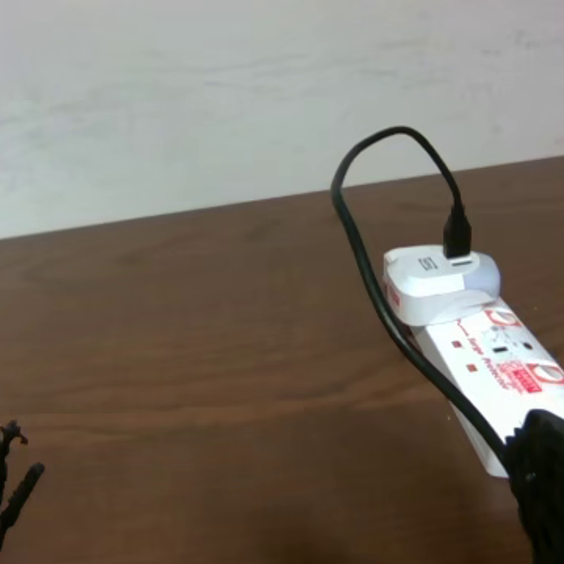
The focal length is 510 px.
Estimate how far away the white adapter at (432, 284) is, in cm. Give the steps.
Physical span: about 7.4 cm
Endpoints: (385, 290), (499, 276)
Span in pixels = sqrt((499 - 385)^2 + (290 - 276)^2) = 115 px
Depth = focal length * physical span / span in pixels = 510 * 7.4 / 115 = 32.8 cm
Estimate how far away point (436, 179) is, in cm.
57.2
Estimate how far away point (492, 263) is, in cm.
33.7
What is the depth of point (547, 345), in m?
0.339
